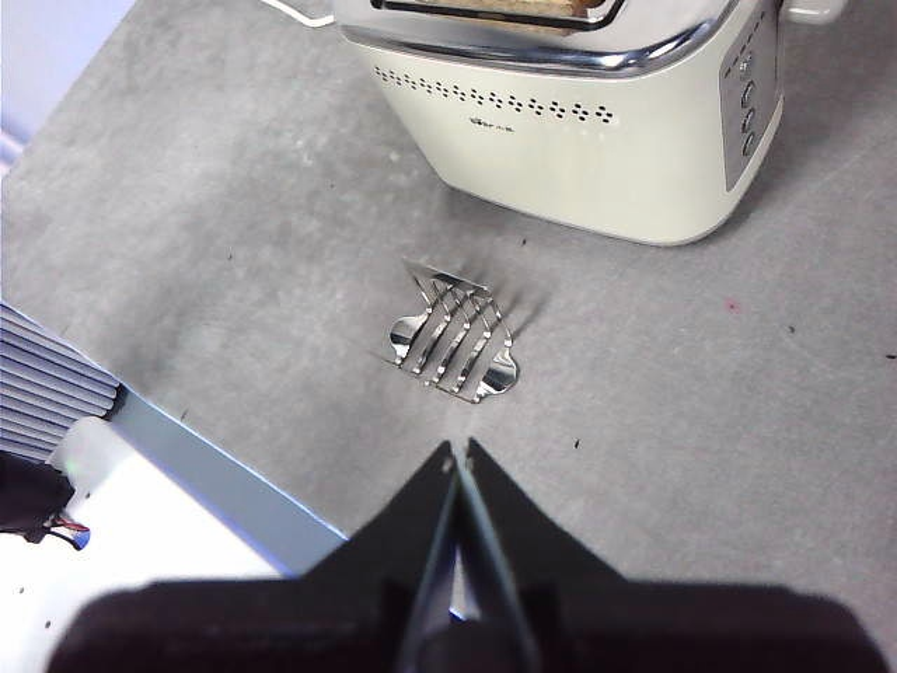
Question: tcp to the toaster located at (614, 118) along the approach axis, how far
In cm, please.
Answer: 23.7 centimeters

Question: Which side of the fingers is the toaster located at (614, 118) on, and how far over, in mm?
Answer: 78 millimeters to the right

